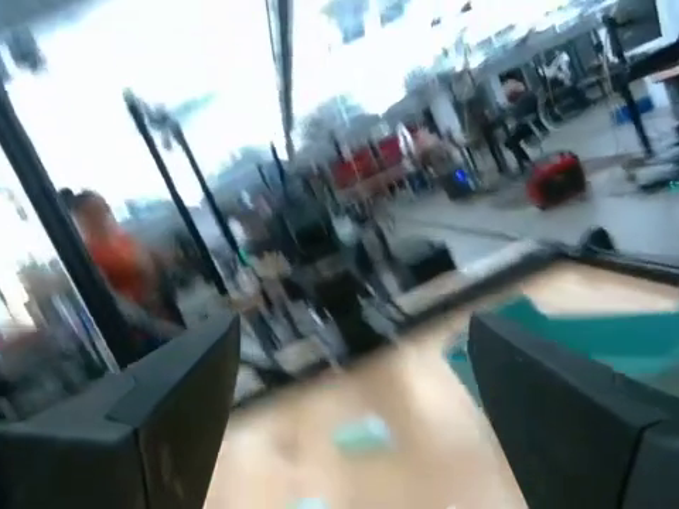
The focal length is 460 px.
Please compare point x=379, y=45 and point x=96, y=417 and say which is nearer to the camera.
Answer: point x=96, y=417
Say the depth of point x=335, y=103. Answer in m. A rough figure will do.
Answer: about 4.1 m
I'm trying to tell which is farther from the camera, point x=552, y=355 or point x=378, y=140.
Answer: point x=378, y=140
